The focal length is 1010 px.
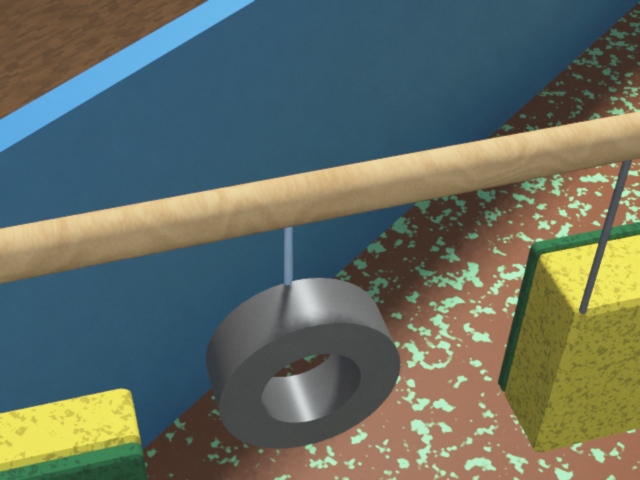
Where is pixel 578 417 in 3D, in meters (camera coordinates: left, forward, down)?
(-0.104, 0.408, 0.072)

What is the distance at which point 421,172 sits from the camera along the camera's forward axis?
28.4 centimetres

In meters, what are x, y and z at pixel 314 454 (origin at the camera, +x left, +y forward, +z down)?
(0.004, 0.711, 0.151)

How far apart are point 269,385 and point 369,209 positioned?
0.252ft

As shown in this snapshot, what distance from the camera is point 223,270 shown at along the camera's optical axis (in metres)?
0.689

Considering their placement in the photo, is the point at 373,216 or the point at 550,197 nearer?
the point at 373,216

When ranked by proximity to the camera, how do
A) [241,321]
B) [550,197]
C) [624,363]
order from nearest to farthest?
[241,321], [624,363], [550,197]

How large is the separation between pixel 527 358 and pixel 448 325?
0.395 metres

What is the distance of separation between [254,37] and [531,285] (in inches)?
10.70

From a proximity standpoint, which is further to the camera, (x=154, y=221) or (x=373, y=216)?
(x=373, y=216)

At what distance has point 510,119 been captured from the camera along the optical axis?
1.005 meters

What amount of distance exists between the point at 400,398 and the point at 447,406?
0.035m

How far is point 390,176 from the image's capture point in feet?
0.926

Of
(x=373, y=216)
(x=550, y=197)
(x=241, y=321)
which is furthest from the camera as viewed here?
(x=550, y=197)

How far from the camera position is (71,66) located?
2.711 m

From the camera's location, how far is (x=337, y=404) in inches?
12.74

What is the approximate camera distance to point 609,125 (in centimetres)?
30.0

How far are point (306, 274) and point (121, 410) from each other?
1.614ft

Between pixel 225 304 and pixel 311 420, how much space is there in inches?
15.54

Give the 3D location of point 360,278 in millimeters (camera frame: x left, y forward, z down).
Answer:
(-34, 838, 32)

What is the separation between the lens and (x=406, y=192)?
0.284 m

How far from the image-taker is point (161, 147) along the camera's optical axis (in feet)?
1.876

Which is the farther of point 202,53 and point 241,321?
point 202,53
